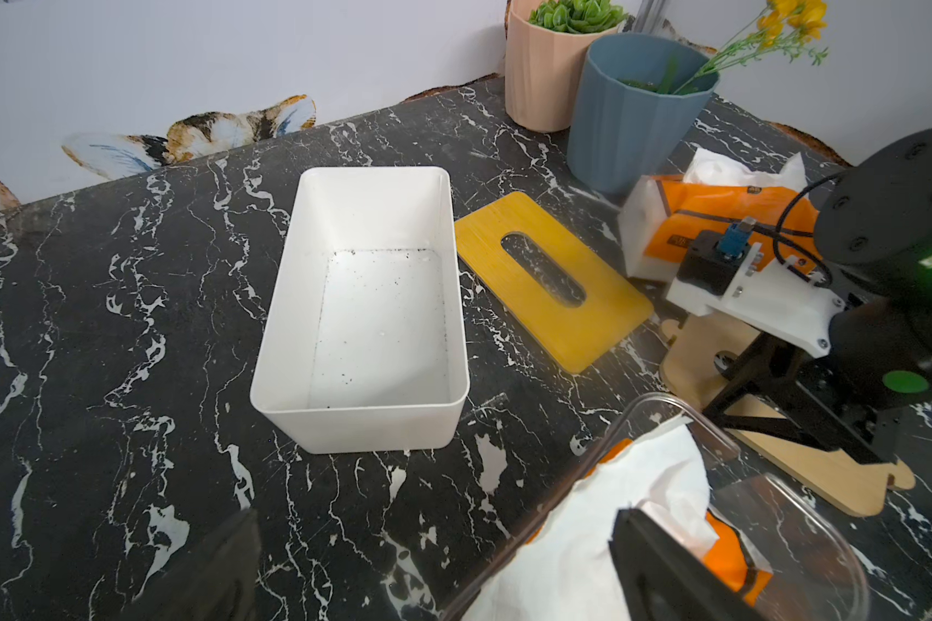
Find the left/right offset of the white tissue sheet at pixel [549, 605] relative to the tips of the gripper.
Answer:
1.8 in right
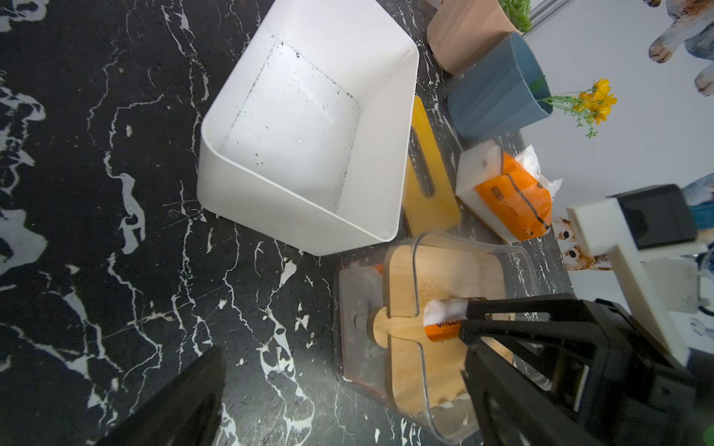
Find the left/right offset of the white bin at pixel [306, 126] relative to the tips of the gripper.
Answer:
1.8 in left
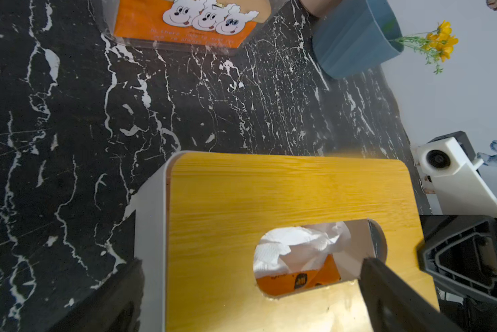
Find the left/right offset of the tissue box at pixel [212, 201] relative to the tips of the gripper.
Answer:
1.0 in left
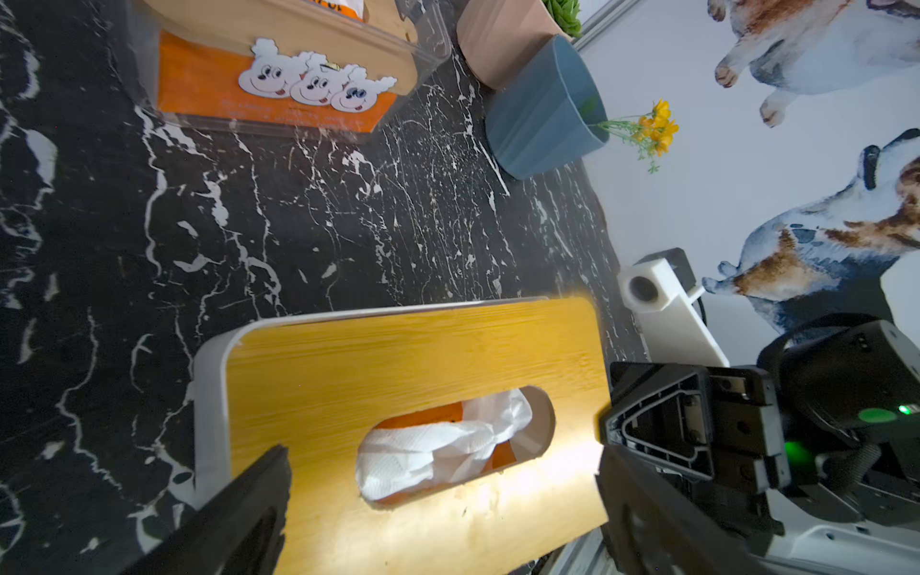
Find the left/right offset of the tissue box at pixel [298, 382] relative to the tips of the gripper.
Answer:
2.3 in left
